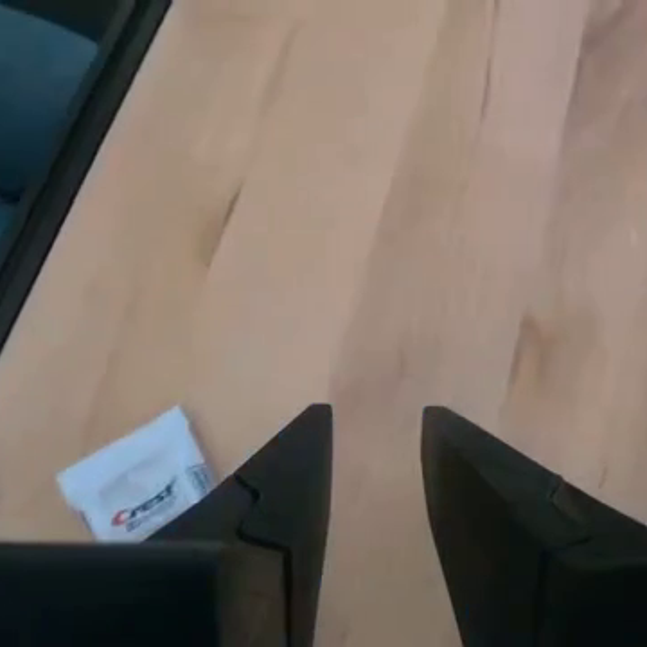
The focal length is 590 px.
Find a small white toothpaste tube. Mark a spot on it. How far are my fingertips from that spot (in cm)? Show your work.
Where the fingertips would meet: pixel (388, 426), depth ≈ 10.9 cm
Small white toothpaste tube: pixel (130, 487), depth ≈ 15.5 cm
Forward = object depth - fingertip depth = 15.5 - 10.9 = 4.6 cm
Right of the fingertips ≈ -6.4 cm
Down from the fingertips ≈ 2.4 cm
Distance = √(forward² + right² + down²) = √(4.6² + (-6.4)² + 2.4²) = 8.2 cm
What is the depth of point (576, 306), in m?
0.158
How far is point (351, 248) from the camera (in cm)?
17.4
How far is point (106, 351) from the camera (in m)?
0.175
